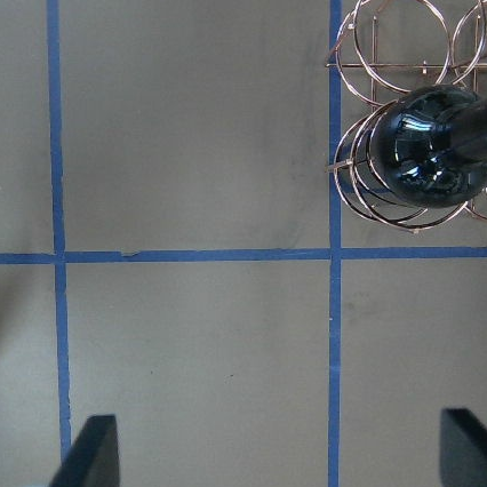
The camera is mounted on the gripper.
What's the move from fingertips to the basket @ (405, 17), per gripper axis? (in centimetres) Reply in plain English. Shift 13.1 centimetres right, 21.0 centimetres up and 31.0 centimetres forward.
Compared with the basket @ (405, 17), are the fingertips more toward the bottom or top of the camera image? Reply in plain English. The fingertips are closer to the bottom edge than the basket @ (405, 17).
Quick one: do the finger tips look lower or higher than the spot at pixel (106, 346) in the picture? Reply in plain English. The finger tips are lower in the picture.
